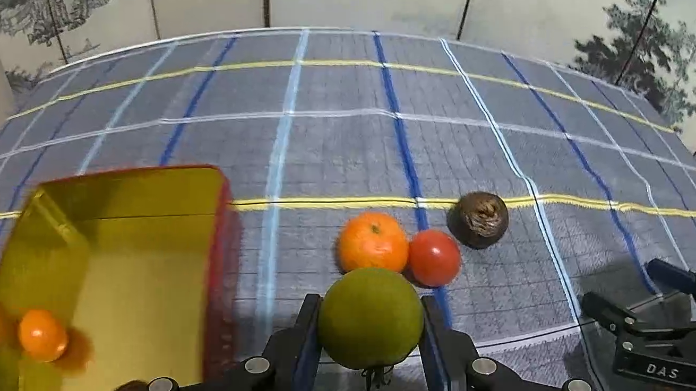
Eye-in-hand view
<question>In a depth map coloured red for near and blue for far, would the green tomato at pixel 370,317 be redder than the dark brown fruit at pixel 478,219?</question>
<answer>Yes</answer>
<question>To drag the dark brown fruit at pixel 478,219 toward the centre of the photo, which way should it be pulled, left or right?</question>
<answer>Left</answer>
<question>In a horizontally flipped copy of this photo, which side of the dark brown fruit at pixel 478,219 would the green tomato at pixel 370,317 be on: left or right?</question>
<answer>Right</answer>
